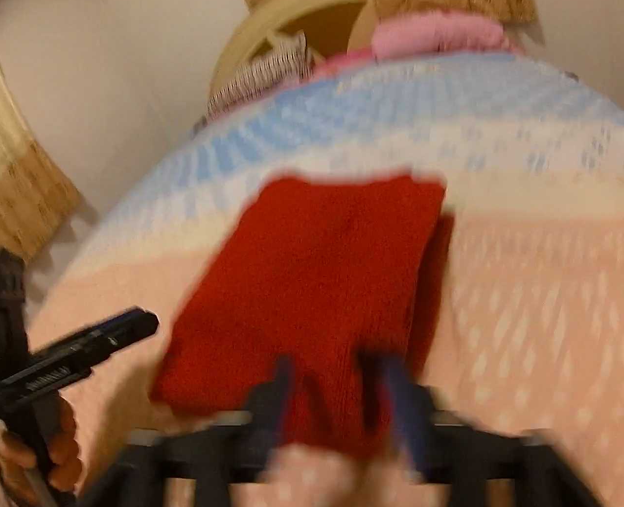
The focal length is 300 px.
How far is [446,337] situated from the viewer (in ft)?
0.528

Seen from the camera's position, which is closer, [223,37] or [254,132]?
[254,132]

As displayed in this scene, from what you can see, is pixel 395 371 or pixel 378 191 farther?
pixel 378 191

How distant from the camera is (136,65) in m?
1.591

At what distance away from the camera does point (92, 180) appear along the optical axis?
1.486m

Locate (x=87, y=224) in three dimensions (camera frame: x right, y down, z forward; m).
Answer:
(-1.369, -0.214, 1.460)

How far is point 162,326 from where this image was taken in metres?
0.285

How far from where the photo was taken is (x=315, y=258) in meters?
0.206

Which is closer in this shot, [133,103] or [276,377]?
[276,377]

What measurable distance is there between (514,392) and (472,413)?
0.085ft

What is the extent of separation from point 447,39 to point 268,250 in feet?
3.600

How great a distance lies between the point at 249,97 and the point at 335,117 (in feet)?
3.254

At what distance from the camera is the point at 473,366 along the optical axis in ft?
0.460

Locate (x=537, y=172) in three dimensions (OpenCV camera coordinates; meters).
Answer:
(0.224, -0.090, 0.236)

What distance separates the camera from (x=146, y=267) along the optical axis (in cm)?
42.3

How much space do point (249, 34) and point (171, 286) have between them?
1.657 m

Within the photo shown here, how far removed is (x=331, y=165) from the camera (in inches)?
15.58

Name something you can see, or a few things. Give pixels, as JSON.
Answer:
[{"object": "garment", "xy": [325, 288]}]
